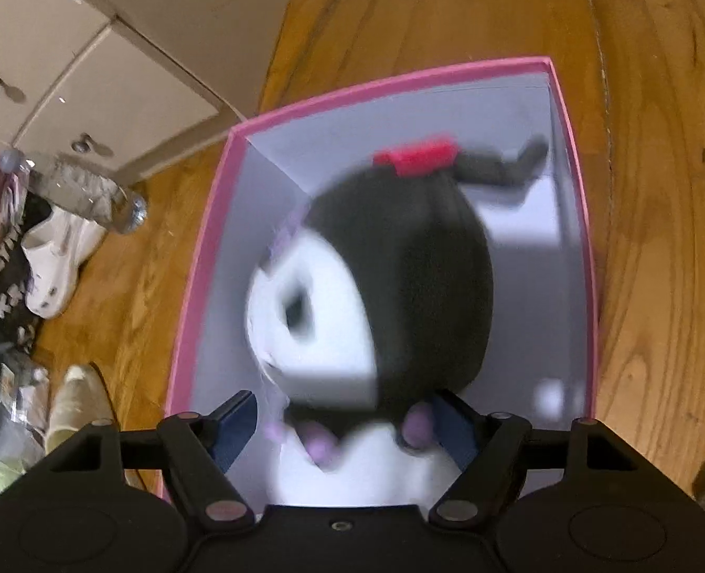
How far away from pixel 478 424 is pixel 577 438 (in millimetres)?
27

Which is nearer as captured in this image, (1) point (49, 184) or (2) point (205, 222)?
(2) point (205, 222)

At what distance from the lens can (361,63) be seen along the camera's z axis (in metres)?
0.351

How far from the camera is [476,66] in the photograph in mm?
162

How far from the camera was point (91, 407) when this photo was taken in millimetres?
347

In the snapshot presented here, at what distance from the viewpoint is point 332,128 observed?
0.222 m

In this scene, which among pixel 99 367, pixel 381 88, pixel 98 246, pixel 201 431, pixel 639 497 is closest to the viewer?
pixel 639 497

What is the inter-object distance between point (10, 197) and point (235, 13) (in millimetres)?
428

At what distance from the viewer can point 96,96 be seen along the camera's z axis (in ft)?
0.966

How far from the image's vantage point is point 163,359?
35.4cm

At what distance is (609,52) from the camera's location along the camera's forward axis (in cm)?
23.6

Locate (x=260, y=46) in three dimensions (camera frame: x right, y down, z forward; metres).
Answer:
(-0.108, -0.292, 0.405)

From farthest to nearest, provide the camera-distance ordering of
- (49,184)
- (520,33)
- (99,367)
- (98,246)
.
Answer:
(98,246)
(99,367)
(49,184)
(520,33)

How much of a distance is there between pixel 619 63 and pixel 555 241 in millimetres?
185

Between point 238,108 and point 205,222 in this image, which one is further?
point 238,108

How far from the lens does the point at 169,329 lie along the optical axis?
1.186 ft

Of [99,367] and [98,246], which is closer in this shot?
[99,367]

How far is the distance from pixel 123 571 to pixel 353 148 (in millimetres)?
238

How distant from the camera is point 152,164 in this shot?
0.440m

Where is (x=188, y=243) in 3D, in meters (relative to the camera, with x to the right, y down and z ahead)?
(-0.170, -0.047, 0.386)

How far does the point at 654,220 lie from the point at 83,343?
2.068 ft

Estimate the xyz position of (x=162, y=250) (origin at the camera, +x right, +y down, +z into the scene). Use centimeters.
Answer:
(-21.3, -4.3, 40.6)

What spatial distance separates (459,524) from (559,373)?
176 millimetres
